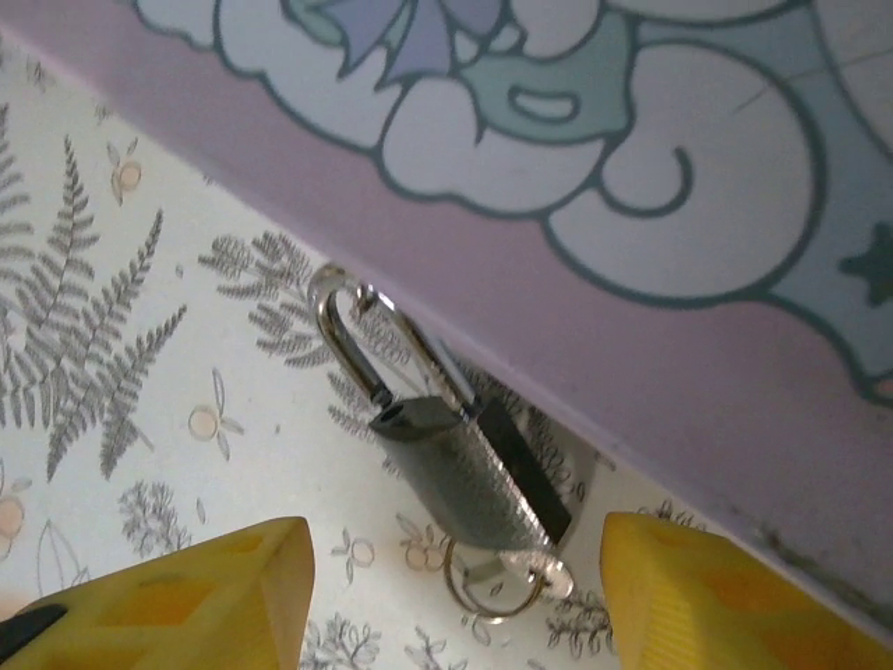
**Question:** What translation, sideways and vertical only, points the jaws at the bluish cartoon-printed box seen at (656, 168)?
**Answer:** right 0.016 meters, up 0.065 meters

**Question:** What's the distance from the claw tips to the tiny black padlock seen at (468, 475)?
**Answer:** 0.012 meters

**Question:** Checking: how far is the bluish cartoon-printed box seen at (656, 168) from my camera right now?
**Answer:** 0.047 meters

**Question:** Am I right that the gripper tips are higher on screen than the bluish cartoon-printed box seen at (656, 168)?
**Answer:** no

